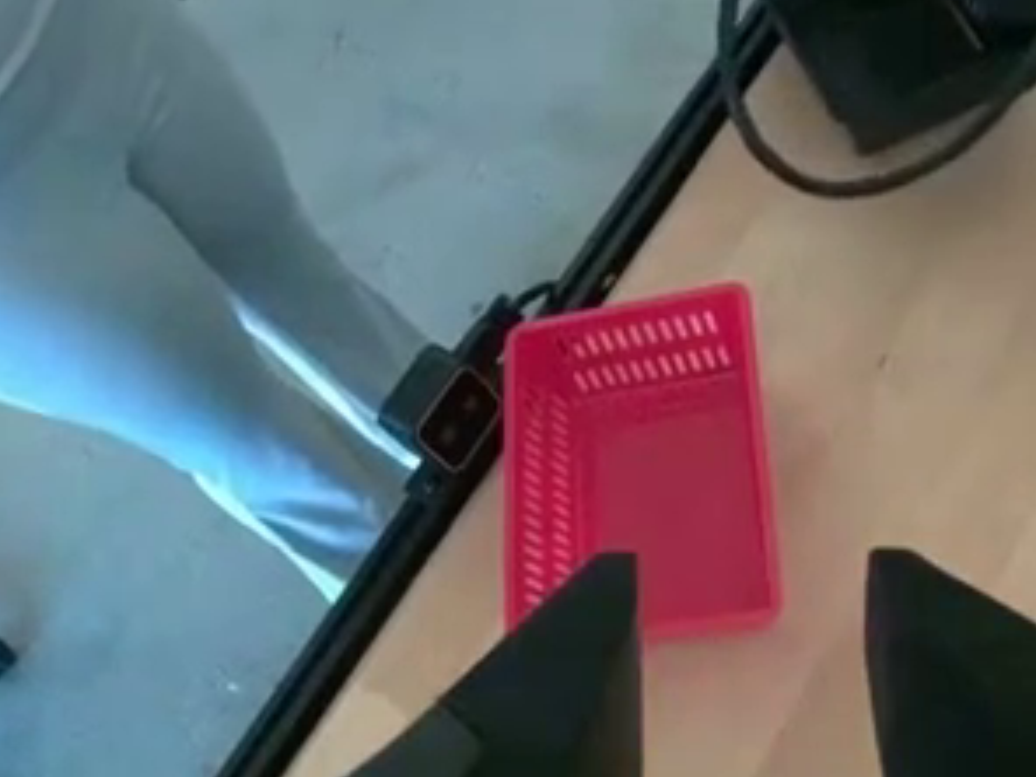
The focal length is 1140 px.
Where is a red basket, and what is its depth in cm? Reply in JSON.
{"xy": [631, 376], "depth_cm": 52.4}
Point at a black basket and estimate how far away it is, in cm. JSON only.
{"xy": [894, 47], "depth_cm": 58.6}
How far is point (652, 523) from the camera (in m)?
0.516
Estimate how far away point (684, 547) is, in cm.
50.5
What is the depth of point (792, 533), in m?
0.498
